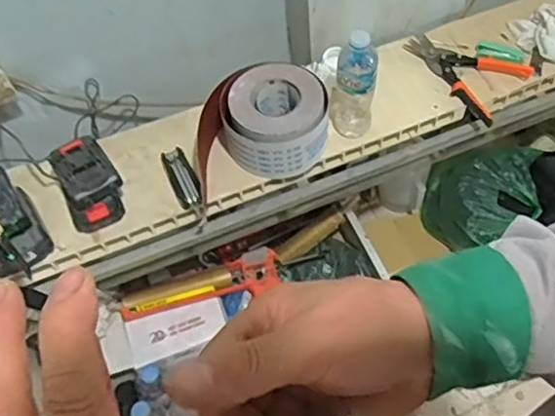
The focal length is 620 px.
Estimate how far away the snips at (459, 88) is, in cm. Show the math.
Edges: (404, 45), (492, 122)
Real span ≈ 21.9 cm
Span in pixels = √((492 − 404)² + (122 − 45)²) = 117 px
Depth = focal length × real span / span in pixels = 620 × 21.9 / 117 = 116.1 cm
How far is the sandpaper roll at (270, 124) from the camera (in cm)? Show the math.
Edges: (315, 74), (202, 202)
Real span ≈ 28.1 cm
Span in pixels = √((315 − 202)² + (202 − 74)²) = 171 px
Depth = focal length × real span / span in pixels = 620 × 28.1 / 171 = 101.9 cm
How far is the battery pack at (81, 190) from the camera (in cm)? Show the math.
Edges: (73, 139), (108, 226)
Real span ≈ 14.3 cm
Span in pixels = √((108 − 73)² + (226 − 139)²) = 94 px
Depth = focal length × real span / span in pixels = 620 × 14.3 / 94 = 94.3 cm
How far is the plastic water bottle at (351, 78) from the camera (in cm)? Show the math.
Edges: (361, 30), (347, 138)
Real span ≈ 17.8 cm
Span in pixels = √((361 − 347)² + (138 − 30)²) = 109 px
Depth = focal length × real span / span in pixels = 620 × 17.8 / 109 = 101.2 cm
